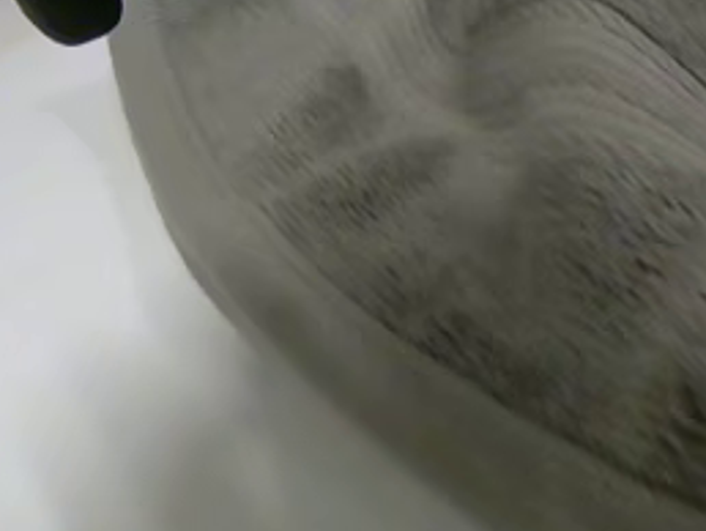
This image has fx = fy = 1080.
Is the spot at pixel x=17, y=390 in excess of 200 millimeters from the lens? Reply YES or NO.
YES
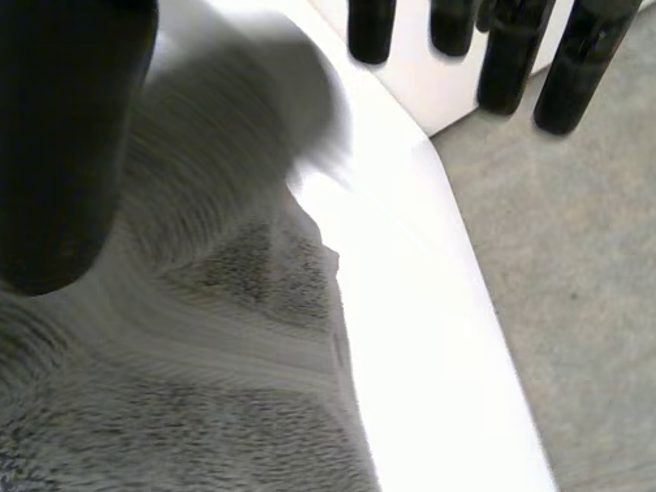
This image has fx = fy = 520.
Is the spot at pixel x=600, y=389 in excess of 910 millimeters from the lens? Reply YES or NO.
NO
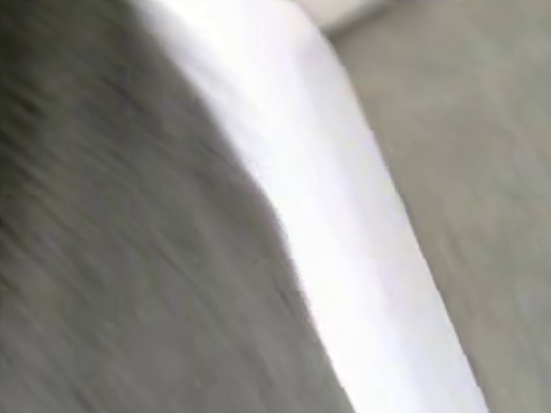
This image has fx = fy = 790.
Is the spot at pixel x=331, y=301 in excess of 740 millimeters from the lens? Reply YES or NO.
NO
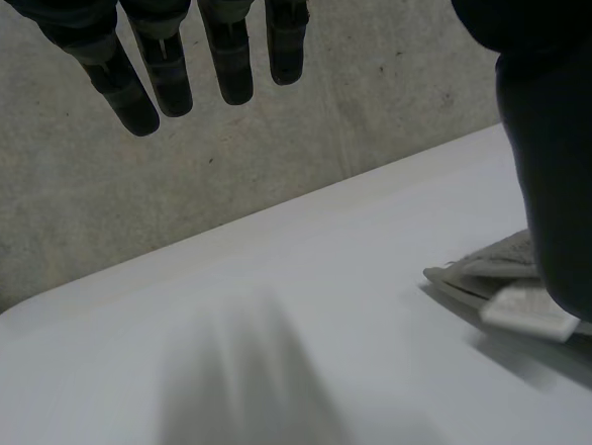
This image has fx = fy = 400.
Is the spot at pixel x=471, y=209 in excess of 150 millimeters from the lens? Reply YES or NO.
YES
